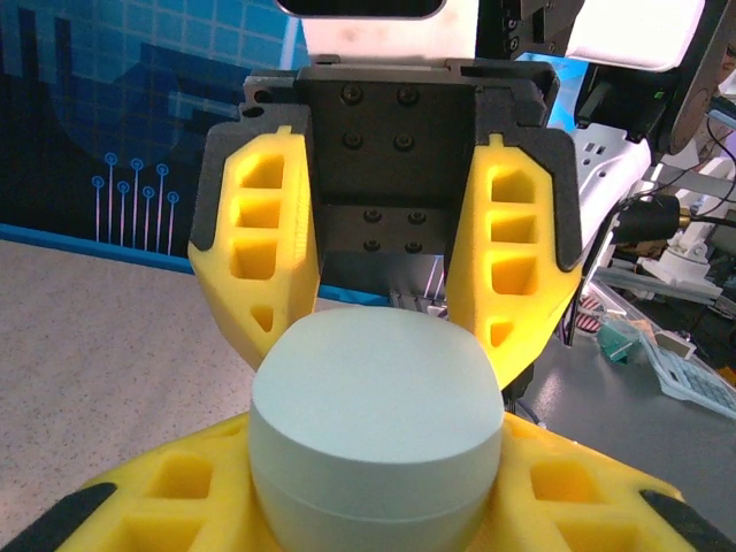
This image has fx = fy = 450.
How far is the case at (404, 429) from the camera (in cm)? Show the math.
Real size ~ 3.5 cm
Edges: (248, 429), (501, 429)
Apparent size = 501 - 248 = 253 px
Depth = focal length * real size / apparent size = 450 * 3.5 / 253 = 6.2 cm
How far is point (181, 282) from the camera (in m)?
0.631
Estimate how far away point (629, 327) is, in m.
0.767
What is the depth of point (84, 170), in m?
0.657
